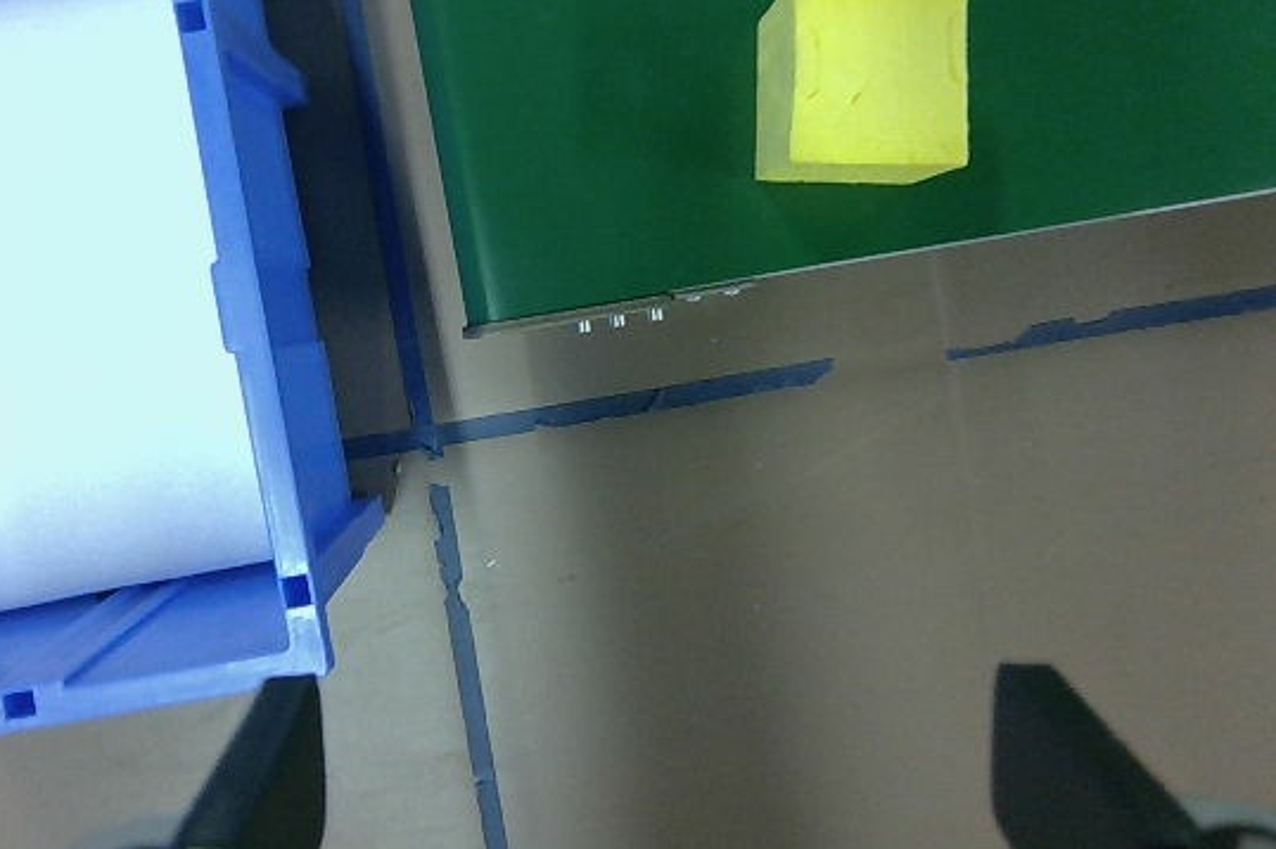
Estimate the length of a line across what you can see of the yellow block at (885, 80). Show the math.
Real size ≈ 7.5 cm
Edge pixels: (757, 79), (966, 82)
Apparent size = √((966 - 757)² + (82 - 79)²) = 209 px
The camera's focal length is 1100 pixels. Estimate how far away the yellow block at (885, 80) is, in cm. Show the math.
Distance = focal length × real size / apparent size = 1100 × 7.5 / 209 = 39.5 cm
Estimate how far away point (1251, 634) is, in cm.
49.4
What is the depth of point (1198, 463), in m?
0.49
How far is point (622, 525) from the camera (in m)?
0.49
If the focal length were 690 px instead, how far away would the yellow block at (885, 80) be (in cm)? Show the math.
Distance = focal length × real size / apparent size = 690 × 7.5 / 209 = 24.8 cm
